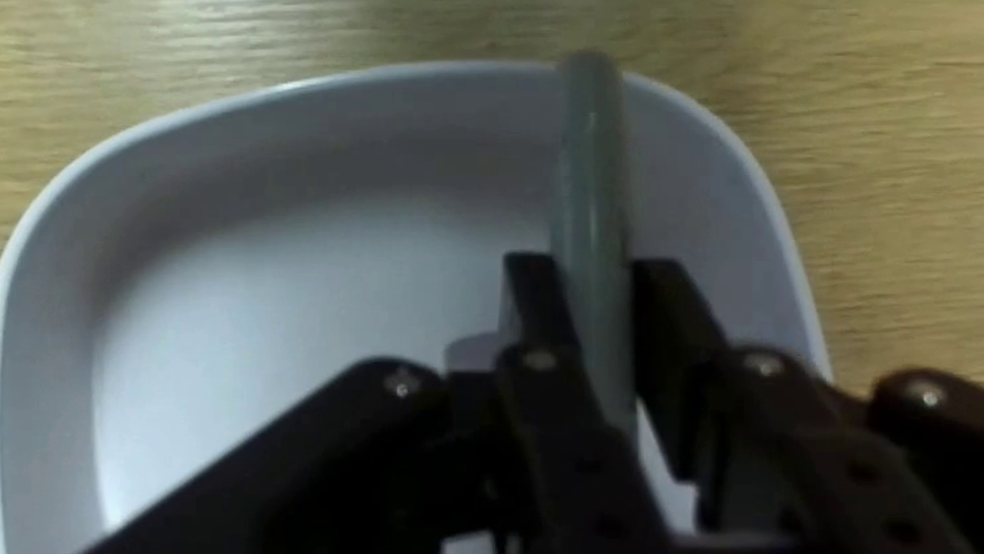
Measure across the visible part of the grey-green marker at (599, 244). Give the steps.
Real size ≈ 1.3 cm
Edges: (552, 246), (628, 243)
Size in the image = √((628 − 552)² + (246 − 243)²) = 76 px
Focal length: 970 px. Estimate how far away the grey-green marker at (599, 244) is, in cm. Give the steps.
Distance = focal length × real size ÷ size in the image = 970 × 1.3 ÷ 76 = 16.6 cm
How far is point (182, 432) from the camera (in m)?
0.257
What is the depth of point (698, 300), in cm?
15.0
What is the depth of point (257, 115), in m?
0.208
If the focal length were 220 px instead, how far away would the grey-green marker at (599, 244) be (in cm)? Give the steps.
Distance = focal length × real size ÷ size in the image = 220 × 1.3 ÷ 76 = 3.8 cm
